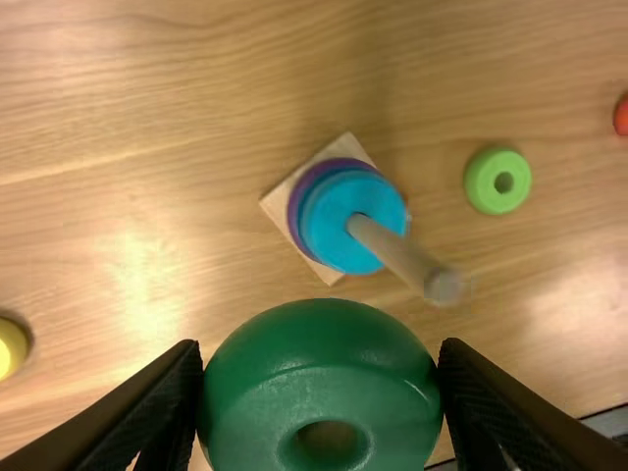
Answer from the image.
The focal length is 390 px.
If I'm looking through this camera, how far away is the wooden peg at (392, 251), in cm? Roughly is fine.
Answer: Along the camera's viewing axis, the wooden peg at (392, 251) is 15 cm out.
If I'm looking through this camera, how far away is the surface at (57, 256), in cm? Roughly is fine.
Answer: Along the camera's viewing axis, the surface at (57, 256) is 28 cm out.
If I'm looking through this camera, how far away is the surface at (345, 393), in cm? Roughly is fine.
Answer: Along the camera's viewing axis, the surface at (345, 393) is 7 cm out.
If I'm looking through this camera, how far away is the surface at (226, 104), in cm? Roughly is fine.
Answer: Along the camera's viewing axis, the surface at (226, 104) is 27 cm out.
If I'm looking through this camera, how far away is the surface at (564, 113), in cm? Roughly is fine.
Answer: Along the camera's viewing axis, the surface at (564, 113) is 32 cm out.
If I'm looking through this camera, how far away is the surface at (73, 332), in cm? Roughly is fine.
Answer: Along the camera's viewing axis, the surface at (73, 332) is 29 cm out.
